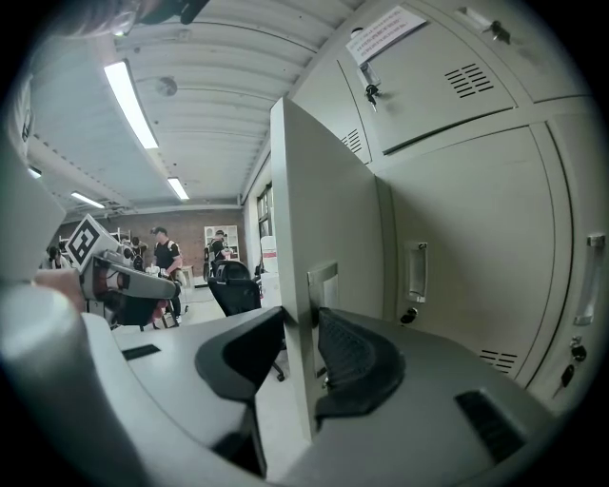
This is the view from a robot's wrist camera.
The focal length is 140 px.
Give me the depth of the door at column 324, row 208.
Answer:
I'd estimate 4.6 in.
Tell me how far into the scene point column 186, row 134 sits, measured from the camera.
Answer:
57.6 in or so.
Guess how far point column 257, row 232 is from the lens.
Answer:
The depth is 160.8 in.
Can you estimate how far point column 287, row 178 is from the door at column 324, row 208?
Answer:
1.6 in or so.
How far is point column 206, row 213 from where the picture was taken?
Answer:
That's 161.1 in.
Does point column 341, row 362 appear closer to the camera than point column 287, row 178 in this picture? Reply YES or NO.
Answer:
YES.
